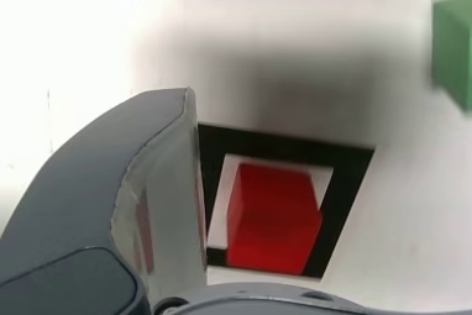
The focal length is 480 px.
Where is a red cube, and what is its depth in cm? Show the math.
Location: (273, 210)
Endpoints: (267, 271), (280, 168)
Span in pixels = sqrt((280 - 267)^2 + (271 - 168)^2) = 104 px
True span: about 5.6 cm
Depth = focal length * true span / span in pixels = 480 * 5.6 / 104 = 25.8 cm
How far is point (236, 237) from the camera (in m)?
0.25
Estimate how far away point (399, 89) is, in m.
0.24
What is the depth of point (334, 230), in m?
0.29
